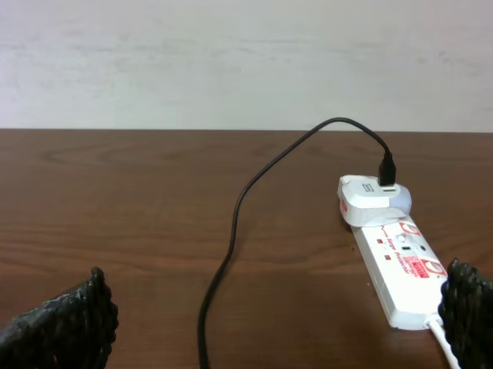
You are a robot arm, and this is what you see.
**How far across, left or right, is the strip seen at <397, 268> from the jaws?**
11.3 cm right or so.

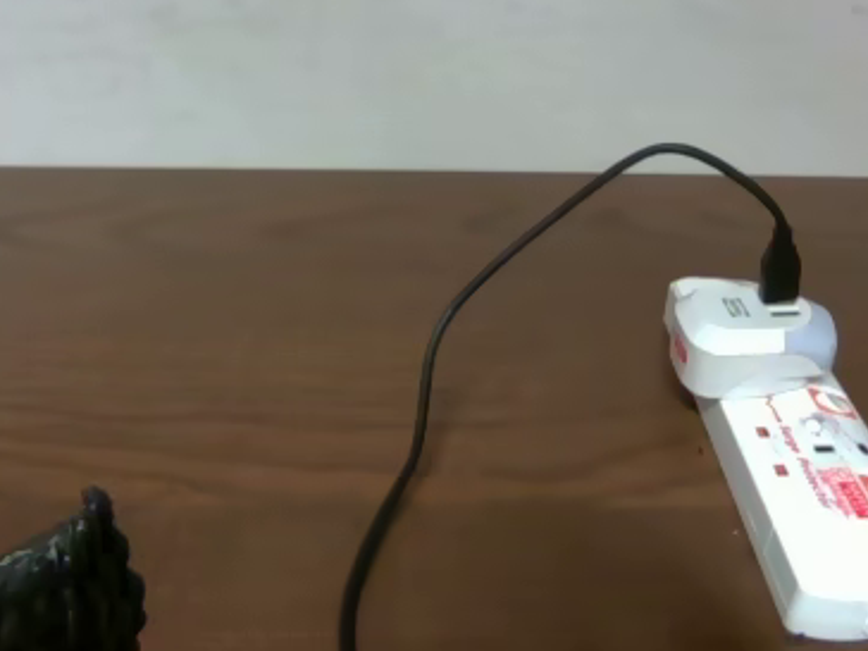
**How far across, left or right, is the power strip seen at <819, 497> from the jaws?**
12.2 cm right or so.

